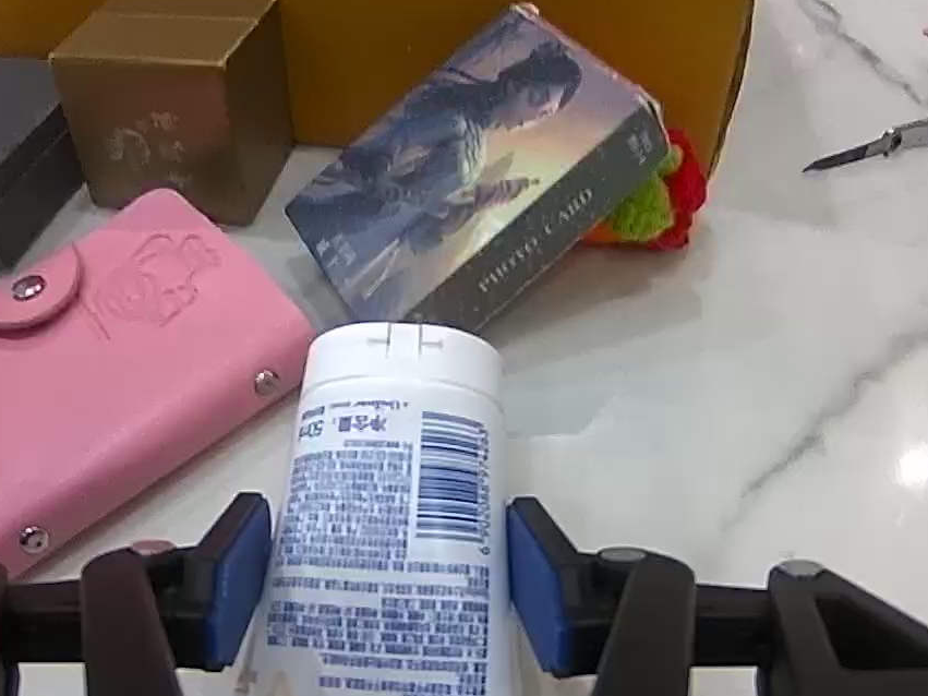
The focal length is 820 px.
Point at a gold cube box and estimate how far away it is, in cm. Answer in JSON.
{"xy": [175, 111], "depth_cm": 21.7}
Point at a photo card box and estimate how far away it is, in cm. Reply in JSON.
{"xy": [491, 175], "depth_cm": 19.0}
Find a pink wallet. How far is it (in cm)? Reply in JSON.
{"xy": [99, 373], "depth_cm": 18.3}
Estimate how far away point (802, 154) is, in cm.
27.0
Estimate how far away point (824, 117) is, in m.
0.288
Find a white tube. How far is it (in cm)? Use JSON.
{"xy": [392, 492], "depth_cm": 13.0}
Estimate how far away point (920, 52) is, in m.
0.333
